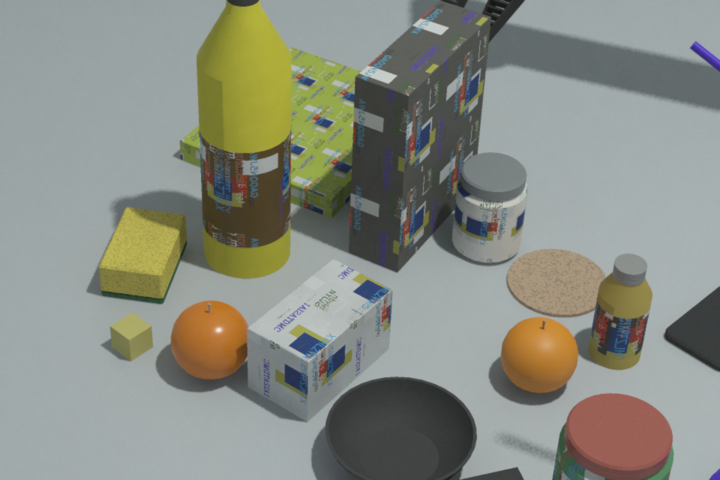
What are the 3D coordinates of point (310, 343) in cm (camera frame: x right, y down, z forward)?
(-4.3, 9.2, 136.2)

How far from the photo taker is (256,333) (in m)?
1.372

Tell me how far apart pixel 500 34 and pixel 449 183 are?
38.5 centimetres

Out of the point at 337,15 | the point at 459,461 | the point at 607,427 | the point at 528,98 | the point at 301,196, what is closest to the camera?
the point at 607,427

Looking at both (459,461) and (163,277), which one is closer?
(459,461)

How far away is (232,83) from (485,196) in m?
0.286

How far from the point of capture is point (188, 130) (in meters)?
1.737

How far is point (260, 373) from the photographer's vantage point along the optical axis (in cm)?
139.9

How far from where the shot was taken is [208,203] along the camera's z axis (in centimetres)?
150.5

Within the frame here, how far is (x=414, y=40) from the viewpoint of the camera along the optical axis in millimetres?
1495

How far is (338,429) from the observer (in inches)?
53.39

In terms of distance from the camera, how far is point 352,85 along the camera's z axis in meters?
1.772

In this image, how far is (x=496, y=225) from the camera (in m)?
1.536

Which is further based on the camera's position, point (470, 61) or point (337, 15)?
point (337, 15)

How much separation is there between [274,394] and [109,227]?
0.308 m

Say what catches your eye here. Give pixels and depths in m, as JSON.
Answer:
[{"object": "coaster", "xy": [556, 283], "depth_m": 1.547}, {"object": "jar", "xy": [614, 441], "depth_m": 1.179}]

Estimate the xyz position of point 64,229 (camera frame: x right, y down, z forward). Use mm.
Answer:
(-305, -11, 1594)

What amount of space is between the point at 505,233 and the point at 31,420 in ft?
1.636
